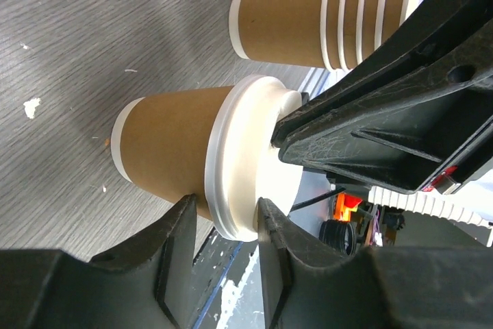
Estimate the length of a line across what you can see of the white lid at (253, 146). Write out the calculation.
Actual span ≈ 8.1 cm
Opposite edges: (253, 75), (253, 240)
Span in the image = 240 - 75 = 165 px
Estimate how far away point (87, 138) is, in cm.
16.8
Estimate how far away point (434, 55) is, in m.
0.141
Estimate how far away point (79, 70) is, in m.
0.158
